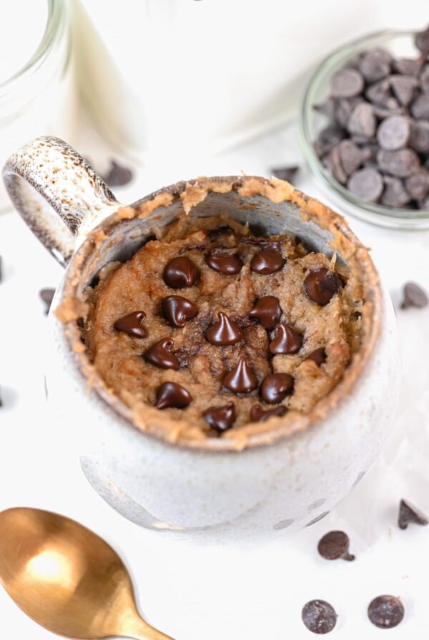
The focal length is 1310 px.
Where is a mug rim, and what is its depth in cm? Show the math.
Pixel: (199, 196)
Endpoints: (62, 293), (380, 313)
Apparent size = sqrt((380 - 62)^2 + (313 - 293)^2) = 319 px
Actual size: about 7.7 cm
Distance = focal length * actual size / apparent size = 1310 * 7.7 / 319 = 31.6 cm
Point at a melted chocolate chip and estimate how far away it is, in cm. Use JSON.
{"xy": [321, 286], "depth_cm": 33.8}
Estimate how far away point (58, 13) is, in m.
0.415
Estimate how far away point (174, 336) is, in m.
0.339
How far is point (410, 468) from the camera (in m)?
0.399
